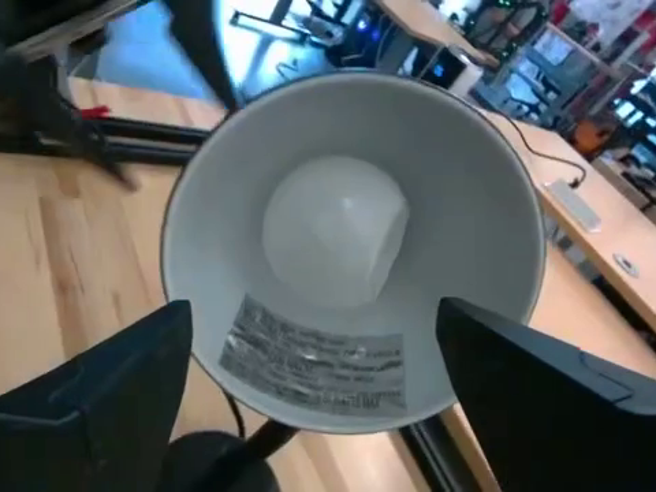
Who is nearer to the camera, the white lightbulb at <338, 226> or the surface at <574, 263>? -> white lightbulb at <338, 226>
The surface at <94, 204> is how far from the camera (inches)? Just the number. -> 20
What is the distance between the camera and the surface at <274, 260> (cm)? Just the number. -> 18
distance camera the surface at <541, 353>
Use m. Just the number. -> 0.08
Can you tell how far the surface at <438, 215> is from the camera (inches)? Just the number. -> 7
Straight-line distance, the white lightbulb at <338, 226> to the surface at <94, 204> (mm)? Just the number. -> 455
